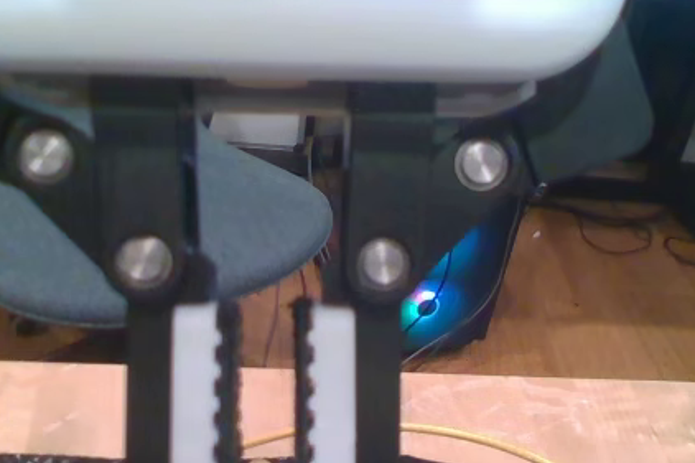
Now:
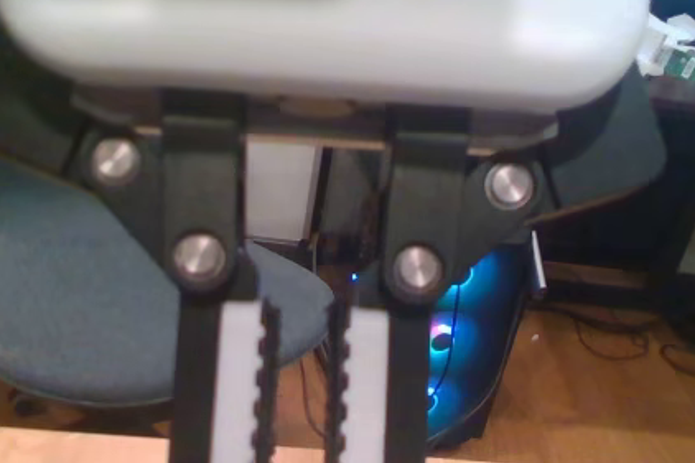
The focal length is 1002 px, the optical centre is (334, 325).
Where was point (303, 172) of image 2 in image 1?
hidden
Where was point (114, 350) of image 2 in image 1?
hidden
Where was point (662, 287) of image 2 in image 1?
[665, 178]
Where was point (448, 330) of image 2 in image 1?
hidden
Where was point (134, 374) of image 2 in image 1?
hidden
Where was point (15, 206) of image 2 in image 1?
hidden
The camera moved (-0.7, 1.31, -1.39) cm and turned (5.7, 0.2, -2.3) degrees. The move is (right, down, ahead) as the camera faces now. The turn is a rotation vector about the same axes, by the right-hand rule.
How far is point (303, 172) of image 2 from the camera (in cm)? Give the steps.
In image 1: hidden, so can't triangulate
Depth: about 216.9 cm
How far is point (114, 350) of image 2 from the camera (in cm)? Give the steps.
In image 1: hidden, so can't triangulate
Depth: about 127.0 cm
